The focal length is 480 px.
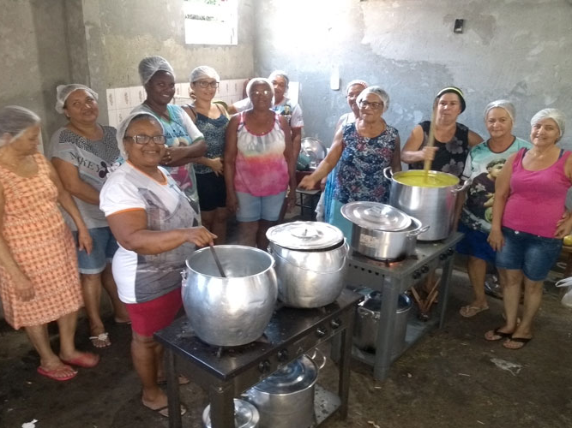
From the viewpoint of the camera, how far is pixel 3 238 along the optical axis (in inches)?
93.0

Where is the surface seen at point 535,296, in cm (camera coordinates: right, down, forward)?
(165, 55, 317)

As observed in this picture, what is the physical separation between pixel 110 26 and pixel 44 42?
41.7 inches

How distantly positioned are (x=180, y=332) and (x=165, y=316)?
0.44 meters

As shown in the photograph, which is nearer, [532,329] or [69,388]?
[69,388]

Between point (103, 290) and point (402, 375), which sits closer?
point (402, 375)

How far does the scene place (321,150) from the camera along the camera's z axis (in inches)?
202

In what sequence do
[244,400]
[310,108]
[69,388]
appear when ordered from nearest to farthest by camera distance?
[244,400] → [69,388] → [310,108]

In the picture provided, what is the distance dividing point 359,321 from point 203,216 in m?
1.50

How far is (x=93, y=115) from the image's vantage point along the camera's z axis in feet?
9.26

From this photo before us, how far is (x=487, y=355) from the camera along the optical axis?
124 inches

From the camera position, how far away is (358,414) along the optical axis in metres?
2.60

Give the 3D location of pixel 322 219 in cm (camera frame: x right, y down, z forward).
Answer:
(29, 5, 386)

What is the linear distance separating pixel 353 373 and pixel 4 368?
2.14m

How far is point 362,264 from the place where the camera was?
269cm

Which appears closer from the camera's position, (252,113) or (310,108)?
(252,113)

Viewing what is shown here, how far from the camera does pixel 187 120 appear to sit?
3.13 m

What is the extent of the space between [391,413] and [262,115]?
2.16 metres

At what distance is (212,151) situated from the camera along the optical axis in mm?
3571

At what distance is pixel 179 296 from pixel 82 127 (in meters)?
1.25

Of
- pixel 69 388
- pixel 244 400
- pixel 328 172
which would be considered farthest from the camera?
pixel 328 172

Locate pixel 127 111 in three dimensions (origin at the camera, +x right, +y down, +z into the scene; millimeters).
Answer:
(-1448, -936, 4342)

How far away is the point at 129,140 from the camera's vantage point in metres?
2.04
